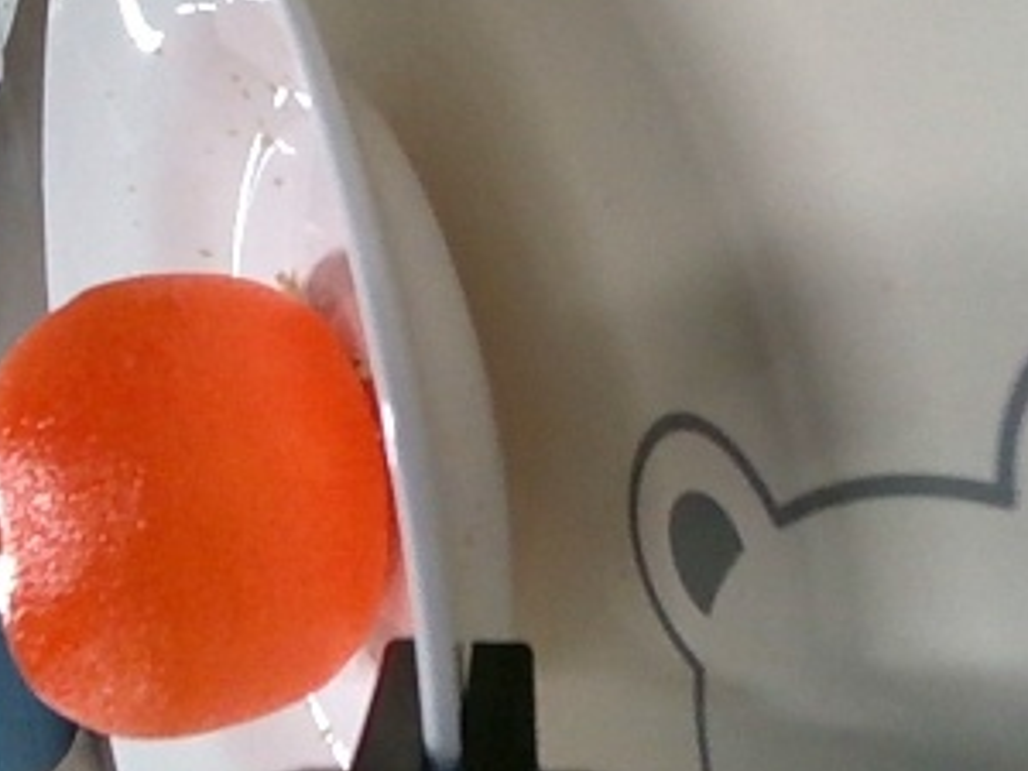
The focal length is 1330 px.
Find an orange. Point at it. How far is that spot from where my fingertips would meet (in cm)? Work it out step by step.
Where the fingertips would meet: at (469, 725), depth ≈ 16.4 cm
Orange: at (179, 440), depth ≈ 18.3 cm
Ahead = object depth − fingertip depth = 18.3 − 16.4 = 1.9 cm
Right of the fingertips ≈ -4.1 cm
Down from the fingertips ≈ -3.2 cm
Straight-line distance = √(ahead² + right² + down²) = √(1.9² + (-4.1)² + (-3.2)²) = 5.5 cm
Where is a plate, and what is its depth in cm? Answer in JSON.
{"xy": [210, 149], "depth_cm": 24.8}
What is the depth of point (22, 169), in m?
0.644
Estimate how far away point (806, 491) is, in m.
0.148
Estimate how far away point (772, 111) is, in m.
0.143
